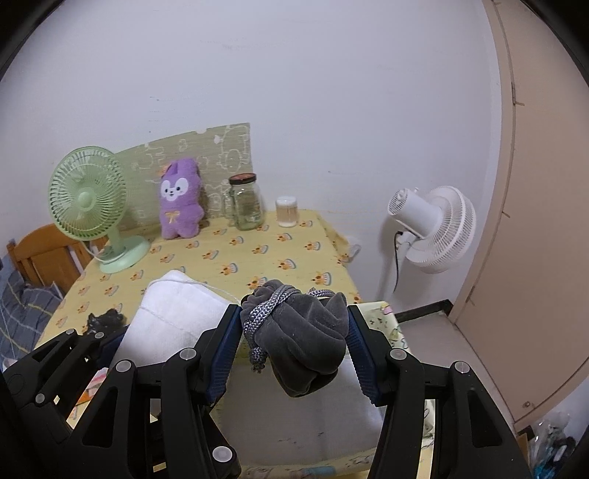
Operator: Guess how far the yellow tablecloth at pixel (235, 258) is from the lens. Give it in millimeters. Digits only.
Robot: 477
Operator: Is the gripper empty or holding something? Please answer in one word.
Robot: Holding
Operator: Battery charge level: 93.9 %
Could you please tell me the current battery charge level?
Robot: The battery charge level is 93.9 %.
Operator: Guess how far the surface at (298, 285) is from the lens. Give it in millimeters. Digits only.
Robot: 394
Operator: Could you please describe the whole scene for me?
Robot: A gripper is holding a grey pouch with a braided cord above an open fabric box in a room with pale walls. Behind it is a table with a patterned yellow cloth, holding a green fan, a purple plush toy, a glass jar and a small white container. A white fan stands to the right, near a large beige door.
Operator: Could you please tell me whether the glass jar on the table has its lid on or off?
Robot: Lid on
